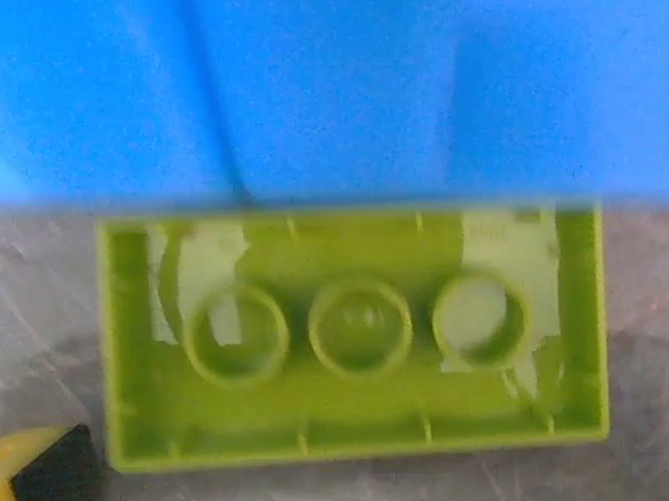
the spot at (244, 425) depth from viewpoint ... 3.7 inches
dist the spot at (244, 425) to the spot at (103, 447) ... 0.9 inches
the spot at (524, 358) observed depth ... 3.8 inches
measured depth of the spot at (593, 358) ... 3.6 inches
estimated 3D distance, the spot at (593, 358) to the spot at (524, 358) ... 0.4 inches
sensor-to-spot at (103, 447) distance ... 4.0 inches
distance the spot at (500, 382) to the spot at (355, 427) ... 0.9 inches
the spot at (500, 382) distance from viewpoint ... 3.7 inches
